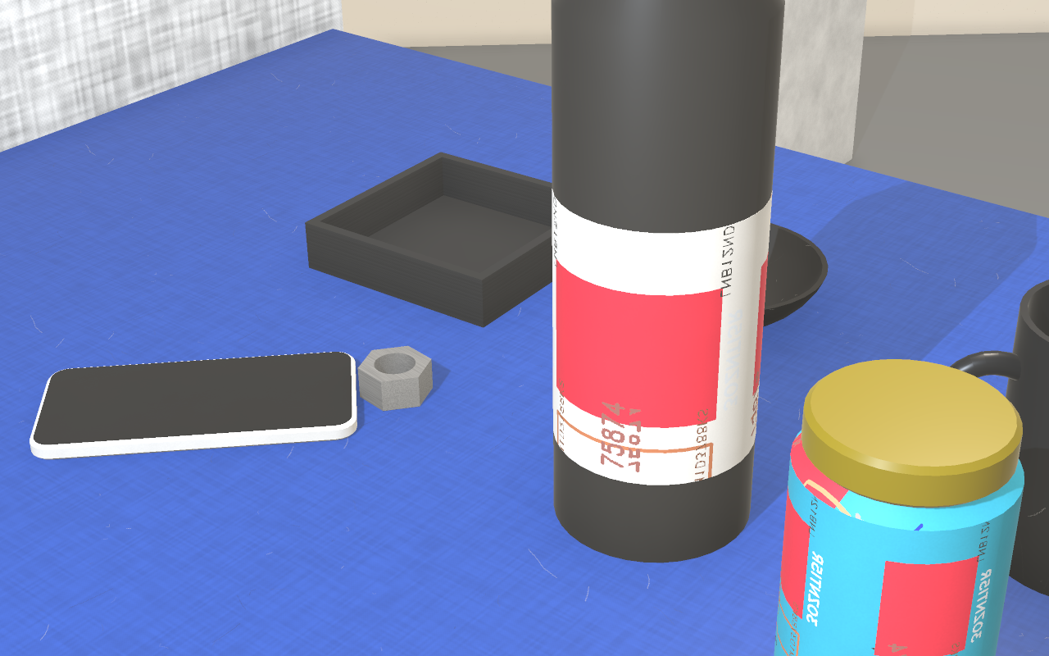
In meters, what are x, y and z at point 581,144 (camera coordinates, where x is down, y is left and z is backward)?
(-0.069, -0.021, -0.601)

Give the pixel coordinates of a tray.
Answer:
(445, 228)

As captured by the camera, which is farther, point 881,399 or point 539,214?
point 539,214

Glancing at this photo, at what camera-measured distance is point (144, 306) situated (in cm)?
88.5

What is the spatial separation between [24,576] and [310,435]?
14.8 cm

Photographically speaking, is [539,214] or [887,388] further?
[539,214]

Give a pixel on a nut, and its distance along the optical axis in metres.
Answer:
(395,378), 0.780 metres

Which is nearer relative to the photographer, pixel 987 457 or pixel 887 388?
pixel 987 457

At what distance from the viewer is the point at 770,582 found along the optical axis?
66.5 centimetres

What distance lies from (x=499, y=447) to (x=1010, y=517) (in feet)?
1.020

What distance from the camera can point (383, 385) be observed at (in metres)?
0.779

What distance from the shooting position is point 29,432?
77.3cm

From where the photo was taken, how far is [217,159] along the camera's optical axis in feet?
3.496

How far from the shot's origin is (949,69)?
3409 mm

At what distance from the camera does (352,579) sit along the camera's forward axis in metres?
0.670

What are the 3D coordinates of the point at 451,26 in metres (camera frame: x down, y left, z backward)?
(-0.673, 0.162, -3.560)

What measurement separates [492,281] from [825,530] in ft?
1.264

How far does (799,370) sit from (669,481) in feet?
0.599

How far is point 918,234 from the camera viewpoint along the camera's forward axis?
37.50 inches
